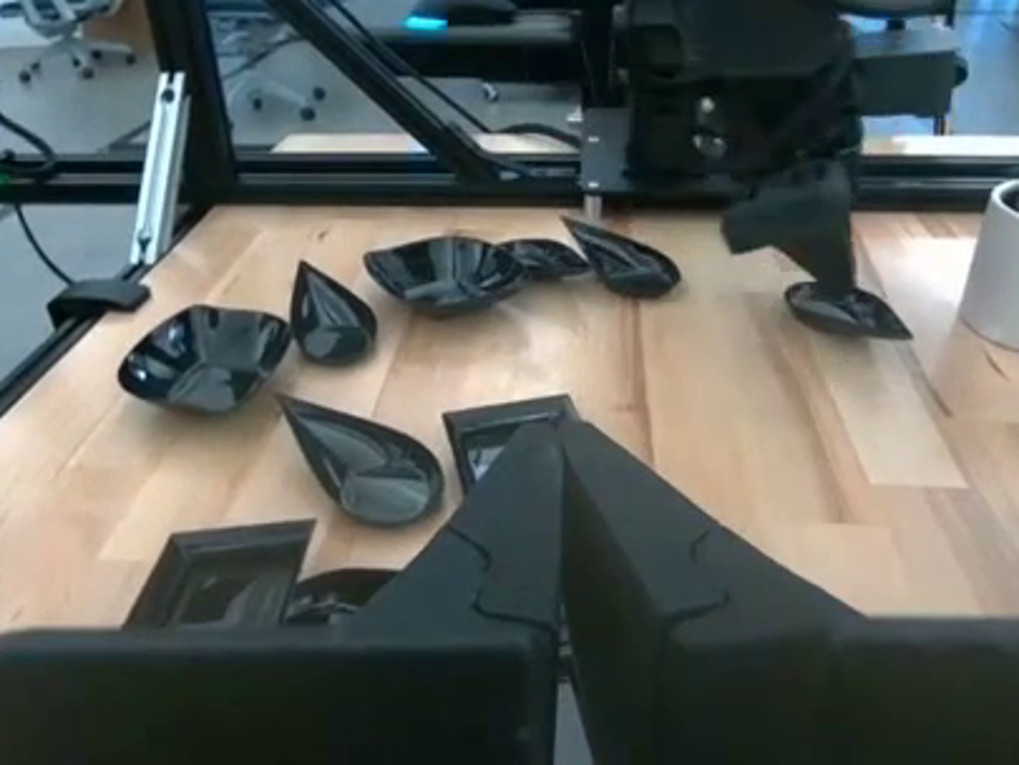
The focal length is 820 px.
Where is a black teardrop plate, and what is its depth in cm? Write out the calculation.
Pixel: (333, 320)
Opposite edges: (293, 313), (373, 313)
Size in pixels = 373 - 293 = 80 px
Real size: about 4.7 cm
Distance = focal length * real size / size in pixels = 820 * 4.7 / 80 = 48.2 cm
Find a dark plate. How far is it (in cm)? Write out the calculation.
Pixel: (205, 358)
Opposite edges: (131, 350), (276, 366)
Size in pixels = sqrt((276 - 131)^2 + (366 - 350)^2) = 146 px
Real size: about 7.5 cm
Distance = focal length * real size / size in pixels = 820 * 7.5 / 146 = 42.1 cm
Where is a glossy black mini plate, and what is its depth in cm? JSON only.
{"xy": [479, 426], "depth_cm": 38.8}
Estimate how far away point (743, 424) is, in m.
0.40
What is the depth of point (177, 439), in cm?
40.4
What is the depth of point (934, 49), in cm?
38.5
